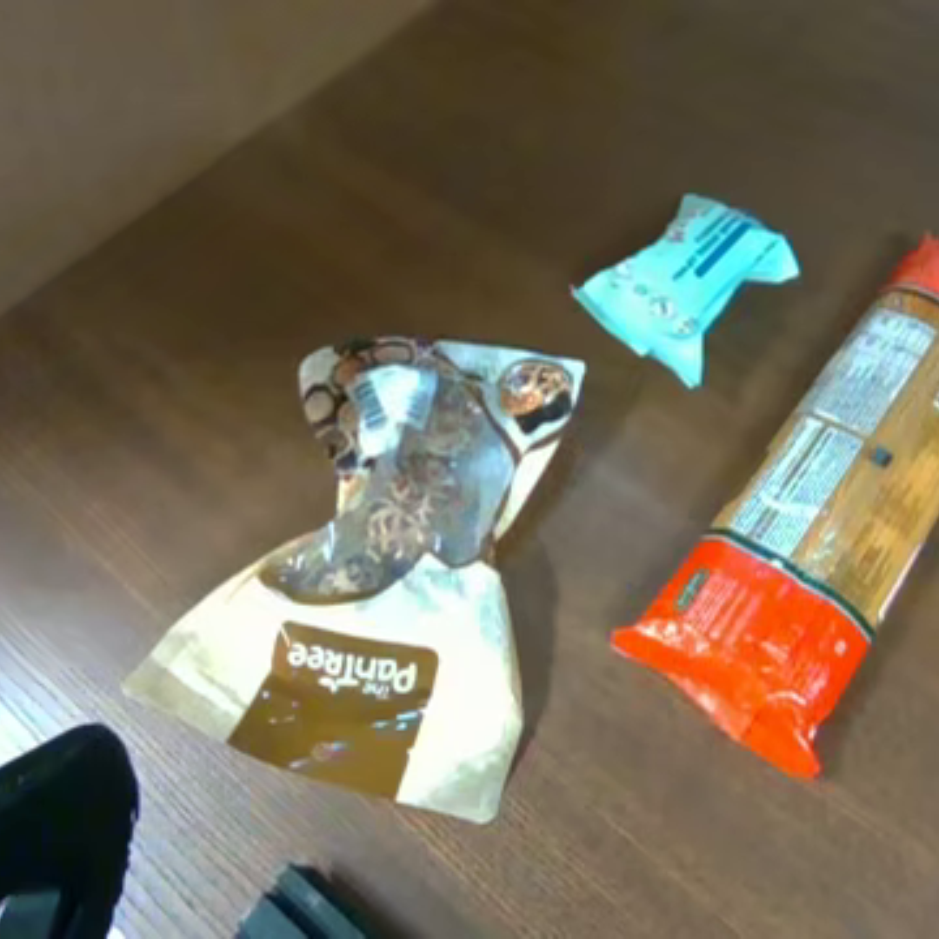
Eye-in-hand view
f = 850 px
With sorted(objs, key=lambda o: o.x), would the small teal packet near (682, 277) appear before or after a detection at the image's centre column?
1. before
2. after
2
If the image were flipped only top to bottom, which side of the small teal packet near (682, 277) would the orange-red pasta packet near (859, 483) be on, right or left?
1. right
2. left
1
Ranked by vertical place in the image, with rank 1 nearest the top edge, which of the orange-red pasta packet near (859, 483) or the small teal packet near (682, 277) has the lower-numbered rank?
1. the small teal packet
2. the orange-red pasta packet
1
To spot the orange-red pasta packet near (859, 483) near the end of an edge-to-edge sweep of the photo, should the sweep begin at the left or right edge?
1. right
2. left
2
